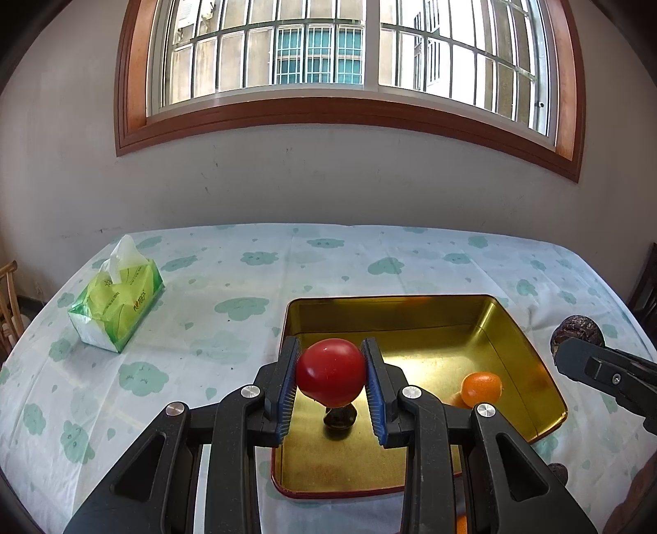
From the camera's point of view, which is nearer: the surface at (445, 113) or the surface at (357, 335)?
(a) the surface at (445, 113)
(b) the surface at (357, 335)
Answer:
b
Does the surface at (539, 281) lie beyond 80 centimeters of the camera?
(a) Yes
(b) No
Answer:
b
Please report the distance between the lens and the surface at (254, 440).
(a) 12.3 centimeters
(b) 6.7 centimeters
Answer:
b
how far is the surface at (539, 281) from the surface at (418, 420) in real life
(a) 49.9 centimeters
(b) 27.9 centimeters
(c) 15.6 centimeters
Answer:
a
